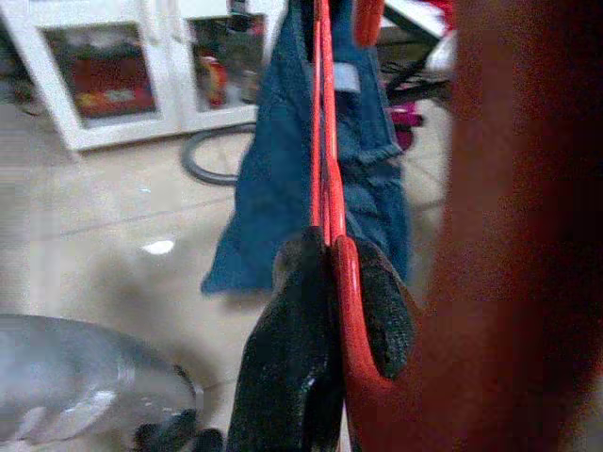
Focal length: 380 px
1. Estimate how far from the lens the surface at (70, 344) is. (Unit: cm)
32.2 cm
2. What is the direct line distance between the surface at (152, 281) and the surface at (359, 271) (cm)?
93.2 cm
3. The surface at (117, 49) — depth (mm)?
1035 mm
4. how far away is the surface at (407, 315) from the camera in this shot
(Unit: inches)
2.5 in
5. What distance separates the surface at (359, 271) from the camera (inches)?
2.8 in
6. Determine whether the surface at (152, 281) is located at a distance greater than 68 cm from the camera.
yes
